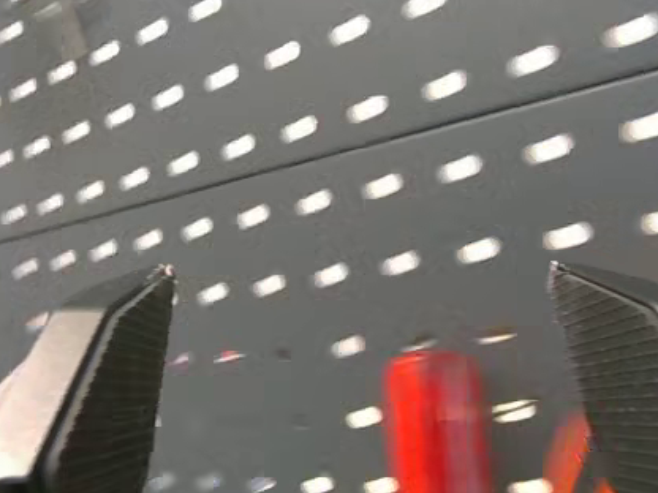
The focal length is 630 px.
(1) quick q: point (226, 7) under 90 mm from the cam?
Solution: No.
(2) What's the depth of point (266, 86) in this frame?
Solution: 20.6 cm.
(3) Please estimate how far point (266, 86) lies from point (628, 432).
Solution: 15.7 cm.
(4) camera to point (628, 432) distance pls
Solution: 8.4 cm.
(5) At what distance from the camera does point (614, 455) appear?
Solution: 8.8 cm.
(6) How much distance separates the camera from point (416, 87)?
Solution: 18.8 cm.
